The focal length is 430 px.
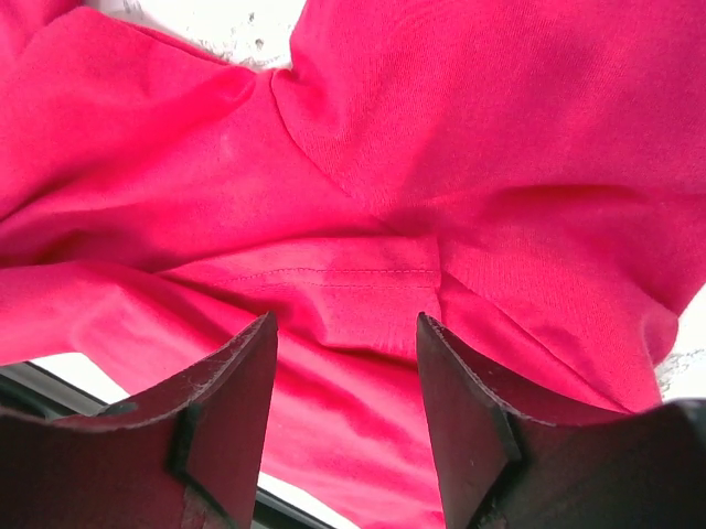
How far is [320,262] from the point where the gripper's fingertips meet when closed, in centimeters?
3.8

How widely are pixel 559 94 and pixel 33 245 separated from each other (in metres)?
0.242

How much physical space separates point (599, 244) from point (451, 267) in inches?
2.03

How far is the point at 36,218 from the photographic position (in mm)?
203

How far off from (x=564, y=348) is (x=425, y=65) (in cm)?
11.7

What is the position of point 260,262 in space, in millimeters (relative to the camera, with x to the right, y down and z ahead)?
(-40, -1, 191)

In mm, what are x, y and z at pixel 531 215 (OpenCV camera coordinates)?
(63, -18, 151)

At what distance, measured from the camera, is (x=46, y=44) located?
15.0cm

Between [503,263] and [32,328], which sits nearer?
[503,263]

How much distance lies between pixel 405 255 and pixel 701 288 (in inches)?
4.16

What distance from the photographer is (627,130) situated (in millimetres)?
130

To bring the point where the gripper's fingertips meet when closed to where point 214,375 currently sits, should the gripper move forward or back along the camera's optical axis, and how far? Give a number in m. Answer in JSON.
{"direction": "back", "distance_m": 0.056}

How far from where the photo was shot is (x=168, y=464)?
0.203 feet

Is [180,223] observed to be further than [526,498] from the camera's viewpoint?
Yes

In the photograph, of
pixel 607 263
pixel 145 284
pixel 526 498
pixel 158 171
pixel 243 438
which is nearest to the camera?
pixel 526 498

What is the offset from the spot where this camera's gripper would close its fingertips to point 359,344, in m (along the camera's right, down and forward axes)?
(0.005, 0.013, 0.035)

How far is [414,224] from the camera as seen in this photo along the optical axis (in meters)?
0.165

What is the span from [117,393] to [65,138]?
0.588 feet

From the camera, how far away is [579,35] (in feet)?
0.401

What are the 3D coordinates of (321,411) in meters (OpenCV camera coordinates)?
(-0.014, 0.068, 0.200)

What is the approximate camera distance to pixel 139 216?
0.203 meters

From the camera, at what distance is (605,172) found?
0.138 meters

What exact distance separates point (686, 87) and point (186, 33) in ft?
0.547

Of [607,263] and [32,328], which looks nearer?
[607,263]

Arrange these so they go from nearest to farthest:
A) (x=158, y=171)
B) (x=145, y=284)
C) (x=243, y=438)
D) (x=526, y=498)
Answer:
1. (x=526, y=498)
2. (x=243, y=438)
3. (x=158, y=171)
4. (x=145, y=284)

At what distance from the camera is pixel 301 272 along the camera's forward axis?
18.4 centimetres

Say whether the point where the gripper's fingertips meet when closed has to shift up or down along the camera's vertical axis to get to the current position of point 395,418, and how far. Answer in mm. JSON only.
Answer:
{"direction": "down", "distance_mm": 48}
